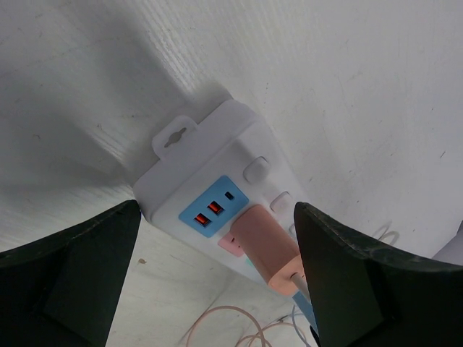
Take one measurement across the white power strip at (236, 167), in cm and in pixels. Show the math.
Physical span ≈ 8.2 cm
Edges: (192, 246), (263, 119)
Span in pixels = √((263 − 192)² + (246 − 119)²) = 145 px
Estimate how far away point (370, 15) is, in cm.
17.9
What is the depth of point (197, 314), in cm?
28.2
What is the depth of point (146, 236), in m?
0.187
